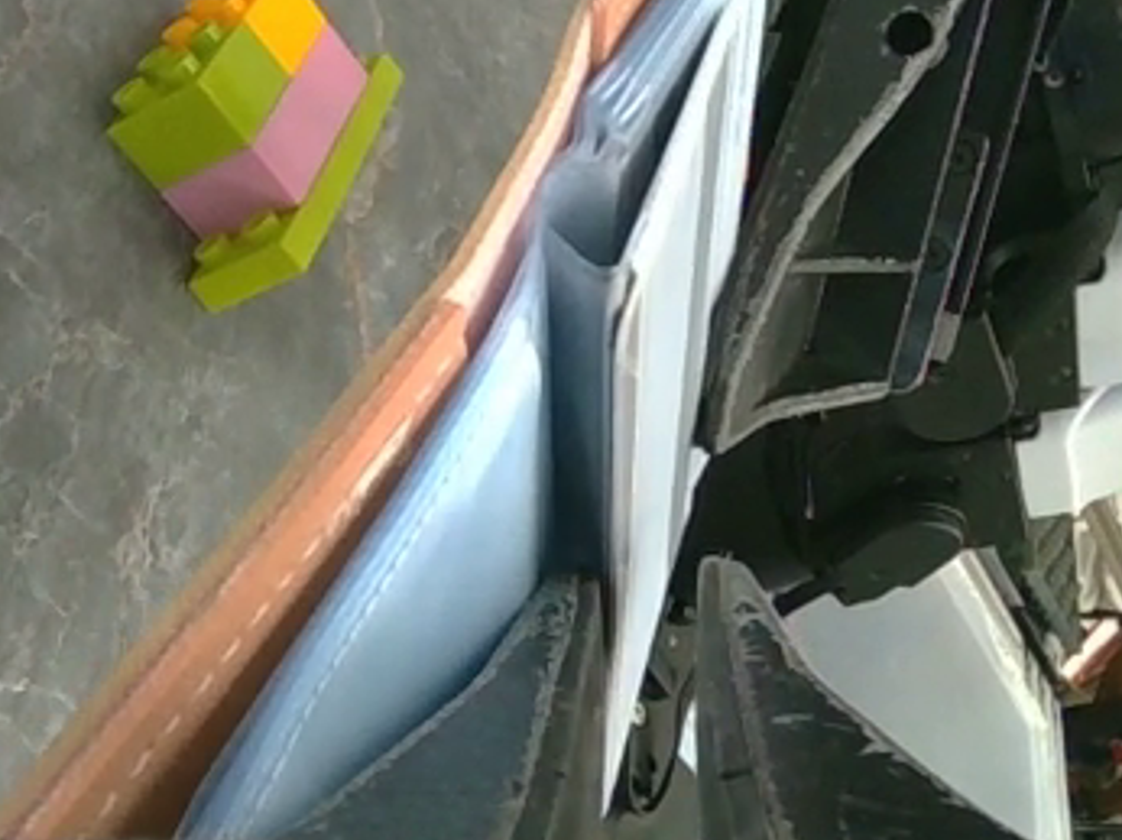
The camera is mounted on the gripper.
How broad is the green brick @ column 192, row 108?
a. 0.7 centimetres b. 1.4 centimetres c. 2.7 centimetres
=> c
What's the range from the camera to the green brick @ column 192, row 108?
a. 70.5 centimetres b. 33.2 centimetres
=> b
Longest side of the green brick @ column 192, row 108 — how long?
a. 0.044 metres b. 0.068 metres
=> a
